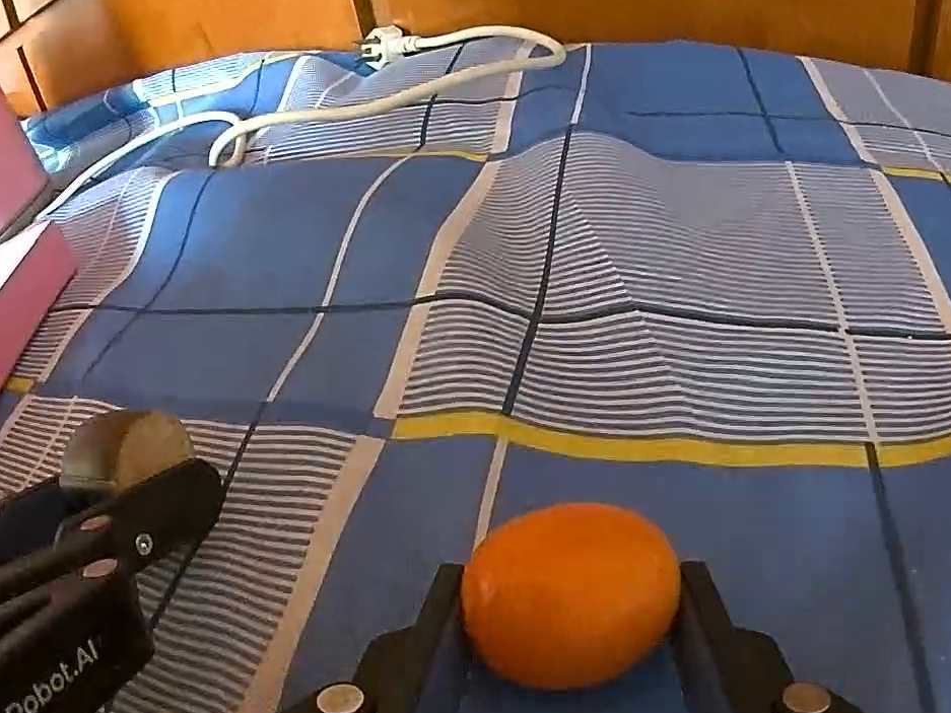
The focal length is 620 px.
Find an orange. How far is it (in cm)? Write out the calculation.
Position in the image: (572, 594)
Endpoints: (460, 597), (680, 597)
Span in pixels = 680 - 460 = 220 px
Physical span ≈ 3.8 cm
Distance from the camera = focal length × physical span / span in pixels = 620 × 3.8 / 220 = 10.7 cm
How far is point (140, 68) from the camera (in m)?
0.379
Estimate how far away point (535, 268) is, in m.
0.202
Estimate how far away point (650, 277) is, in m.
0.195
